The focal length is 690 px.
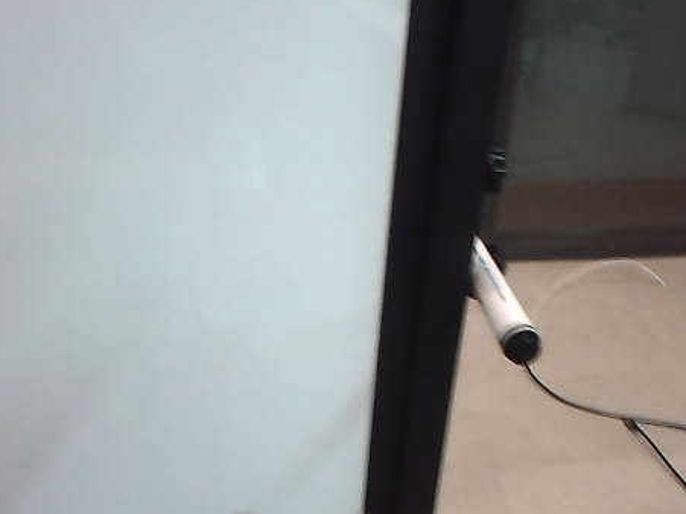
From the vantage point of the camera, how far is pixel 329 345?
1.060 feet

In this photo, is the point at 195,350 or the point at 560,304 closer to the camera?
the point at 195,350

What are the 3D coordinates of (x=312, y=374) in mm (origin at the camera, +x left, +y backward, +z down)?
(14, -328, 56)

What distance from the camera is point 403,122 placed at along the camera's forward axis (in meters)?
0.28

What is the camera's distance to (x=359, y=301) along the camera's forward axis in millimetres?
315

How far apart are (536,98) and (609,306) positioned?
648 millimetres

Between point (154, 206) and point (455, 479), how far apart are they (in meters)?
1.18

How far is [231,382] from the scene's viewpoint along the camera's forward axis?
1.067ft

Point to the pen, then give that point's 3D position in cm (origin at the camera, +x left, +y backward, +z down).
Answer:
(504, 307), at (-6.5, -27.8, 2.1)

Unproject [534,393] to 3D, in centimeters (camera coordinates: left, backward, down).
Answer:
(-45.3, -161.4, 32.2)

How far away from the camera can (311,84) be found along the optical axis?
0.27 m

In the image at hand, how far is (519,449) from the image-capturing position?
1.43m

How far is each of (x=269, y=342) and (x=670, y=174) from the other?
2.12m

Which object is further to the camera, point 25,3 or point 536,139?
point 536,139

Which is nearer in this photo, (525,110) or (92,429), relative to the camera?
(92,429)

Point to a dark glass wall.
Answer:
(663,46)

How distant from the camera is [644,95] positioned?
2.00m

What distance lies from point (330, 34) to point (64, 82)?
100mm

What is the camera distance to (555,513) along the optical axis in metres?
1.27
